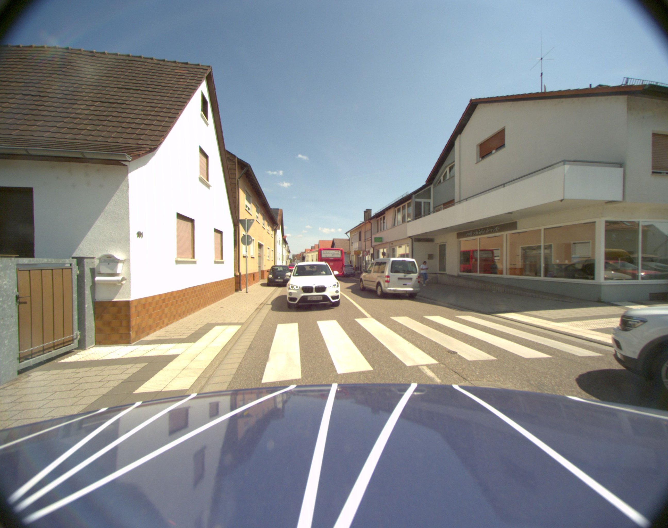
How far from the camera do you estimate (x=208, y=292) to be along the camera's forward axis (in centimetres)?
825

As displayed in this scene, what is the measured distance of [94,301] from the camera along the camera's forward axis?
427cm

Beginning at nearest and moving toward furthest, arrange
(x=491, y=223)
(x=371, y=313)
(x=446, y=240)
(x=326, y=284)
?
1. (x=371, y=313)
2. (x=326, y=284)
3. (x=491, y=223)
4. (x=446, y=240)

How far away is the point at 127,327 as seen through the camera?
4361mm

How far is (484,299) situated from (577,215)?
4.51 m

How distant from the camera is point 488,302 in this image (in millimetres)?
9505

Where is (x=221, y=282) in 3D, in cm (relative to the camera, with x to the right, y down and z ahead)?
(-470, 65, 966)

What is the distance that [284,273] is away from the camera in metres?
17.5

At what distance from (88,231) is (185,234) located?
2.63 metres

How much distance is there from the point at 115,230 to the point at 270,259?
76.0 feet

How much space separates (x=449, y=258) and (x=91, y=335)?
1772 centimetres

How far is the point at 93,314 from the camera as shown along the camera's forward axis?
13.8 feet

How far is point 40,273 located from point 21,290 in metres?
0.34

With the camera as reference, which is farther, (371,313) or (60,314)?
(371,313)

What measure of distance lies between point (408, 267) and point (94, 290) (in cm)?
897

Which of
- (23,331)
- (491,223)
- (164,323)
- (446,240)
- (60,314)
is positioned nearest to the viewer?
(23,331)

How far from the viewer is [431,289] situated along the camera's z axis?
45.8ft

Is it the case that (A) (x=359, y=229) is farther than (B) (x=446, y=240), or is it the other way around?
(A) (x=359, y=229)

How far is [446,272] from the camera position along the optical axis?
696 inches

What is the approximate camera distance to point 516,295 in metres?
10.3

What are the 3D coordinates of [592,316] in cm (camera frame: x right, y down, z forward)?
(748, 146, 683)

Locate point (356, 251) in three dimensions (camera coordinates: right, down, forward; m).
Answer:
(2.94, -2.10, 32.51)

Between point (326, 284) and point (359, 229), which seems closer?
point (326, 284)
